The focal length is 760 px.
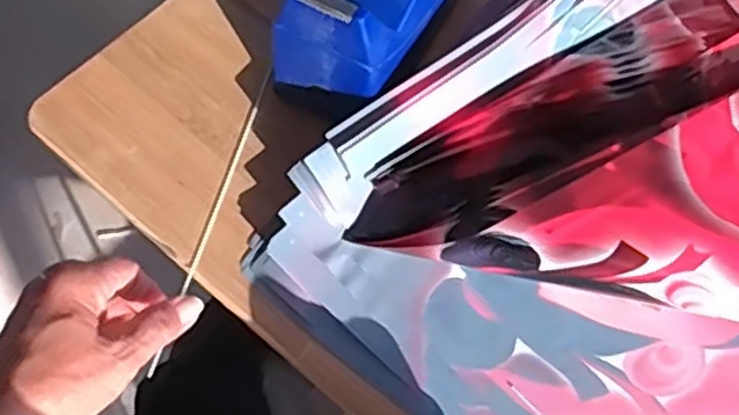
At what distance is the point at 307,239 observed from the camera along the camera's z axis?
0.42 meters

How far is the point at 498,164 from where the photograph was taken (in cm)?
43.9

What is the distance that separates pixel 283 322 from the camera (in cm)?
41.6

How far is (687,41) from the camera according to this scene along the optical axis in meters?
0.47

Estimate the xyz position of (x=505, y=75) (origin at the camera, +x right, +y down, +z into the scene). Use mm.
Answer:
(80, -77, 445)

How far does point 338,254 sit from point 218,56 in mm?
159

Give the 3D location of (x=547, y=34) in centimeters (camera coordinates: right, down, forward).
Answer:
(10.5, -10.3, 45.1)

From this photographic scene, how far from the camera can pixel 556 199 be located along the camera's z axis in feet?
1.29

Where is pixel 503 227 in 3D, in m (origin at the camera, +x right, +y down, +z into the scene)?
(0.067, 0.010, 0.381)

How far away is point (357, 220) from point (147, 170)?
0.13 meters

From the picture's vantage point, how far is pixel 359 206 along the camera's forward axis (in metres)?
0.43

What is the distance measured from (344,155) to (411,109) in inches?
1.84

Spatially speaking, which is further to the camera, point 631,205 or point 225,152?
point 225,152

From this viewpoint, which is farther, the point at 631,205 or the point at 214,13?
the point at 214,13

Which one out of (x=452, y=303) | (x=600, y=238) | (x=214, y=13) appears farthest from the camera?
(x=214, y=13)

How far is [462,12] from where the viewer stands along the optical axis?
0.52 meters

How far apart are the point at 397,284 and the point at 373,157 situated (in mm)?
73

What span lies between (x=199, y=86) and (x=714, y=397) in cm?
34.9

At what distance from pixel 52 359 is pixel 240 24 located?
0.872 feet

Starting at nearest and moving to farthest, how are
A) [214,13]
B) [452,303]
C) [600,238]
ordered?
[600,238]
[452,303]
[214,13]

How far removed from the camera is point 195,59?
48.7 centimetres

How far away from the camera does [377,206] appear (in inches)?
17.05
